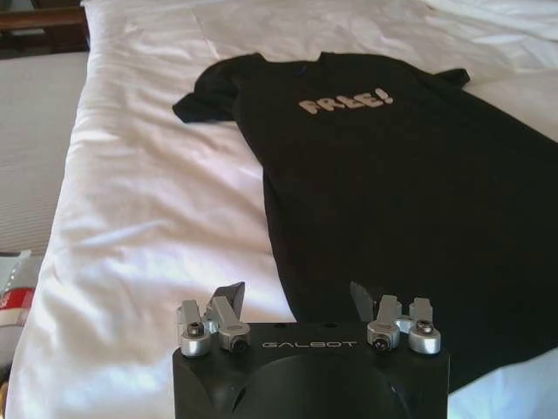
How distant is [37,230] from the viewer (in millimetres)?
621

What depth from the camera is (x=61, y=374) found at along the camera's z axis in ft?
0.87

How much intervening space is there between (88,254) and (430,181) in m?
0.40

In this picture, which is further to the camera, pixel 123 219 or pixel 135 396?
pixel 123 219

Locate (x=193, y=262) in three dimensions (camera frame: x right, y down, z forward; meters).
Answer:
(-0.088, 0.048, 0.343)

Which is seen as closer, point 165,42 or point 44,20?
point 165,42

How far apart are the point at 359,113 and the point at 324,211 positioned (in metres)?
0.25

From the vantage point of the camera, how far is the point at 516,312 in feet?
1.00

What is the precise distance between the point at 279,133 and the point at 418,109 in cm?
24.2

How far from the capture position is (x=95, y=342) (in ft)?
0.93

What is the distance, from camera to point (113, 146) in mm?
503

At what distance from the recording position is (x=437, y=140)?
493mm

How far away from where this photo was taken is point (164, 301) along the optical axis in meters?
0.31

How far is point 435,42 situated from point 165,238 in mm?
874

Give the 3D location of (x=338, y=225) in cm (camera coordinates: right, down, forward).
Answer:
(6.2, 1.3, 36.9)

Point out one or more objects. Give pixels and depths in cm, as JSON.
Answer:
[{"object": "T-shirt", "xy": [391, 193], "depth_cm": 40.9}]

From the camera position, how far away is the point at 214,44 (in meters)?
0.83

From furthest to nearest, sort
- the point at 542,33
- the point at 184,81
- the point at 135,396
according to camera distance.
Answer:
the point at 542,33 → the point at 184,81 → the point at 135,396
